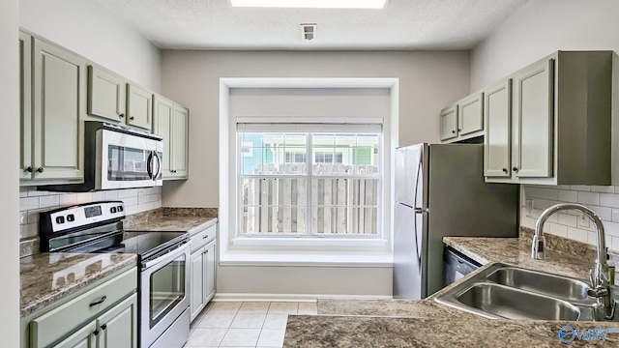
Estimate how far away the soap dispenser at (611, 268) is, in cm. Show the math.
Edges: (608, 247), (611, 284)
Actual size ≈ 15.5 cm
Apparent size = √((611 - 608)² + (284 - 247)²) = 37 px
Focal length ≈ 360 px
Depth = focal length × actual size / apparent size = 360 × 15.5 / 37 = 150.8 cm
